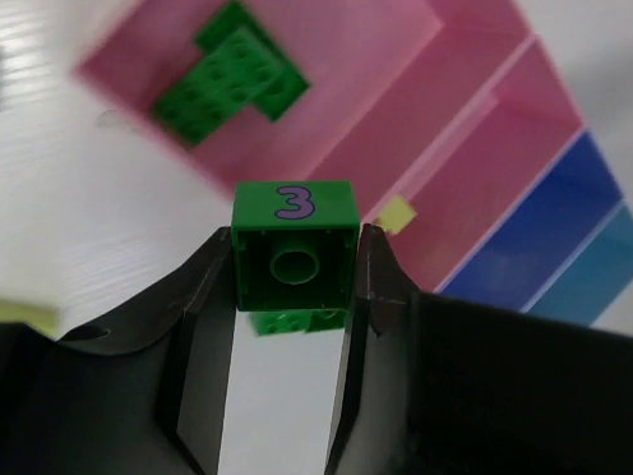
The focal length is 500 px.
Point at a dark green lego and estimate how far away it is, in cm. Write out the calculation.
Position in the image: (296, 229)
Endpoints: (296, 181), (296, 309)
Size in pixels = 309 - 181 = 128 px
True size ≈ 3.6 cm
Distance = focal length × true size / size in pixels = 500 × 3.6 / 128 = 14.1 cm
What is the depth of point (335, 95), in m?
0.30
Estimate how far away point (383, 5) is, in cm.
29.4
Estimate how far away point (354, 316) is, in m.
0.09
